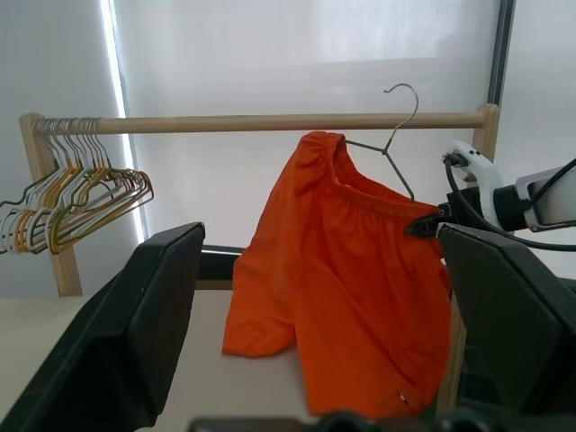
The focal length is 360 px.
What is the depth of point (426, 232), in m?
0.47
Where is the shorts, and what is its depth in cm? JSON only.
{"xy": [342, 270], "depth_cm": 54.1}
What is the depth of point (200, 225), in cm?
10.4
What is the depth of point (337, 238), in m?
0.54
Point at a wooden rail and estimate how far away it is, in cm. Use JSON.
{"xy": [271, 121], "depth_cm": 68.0}
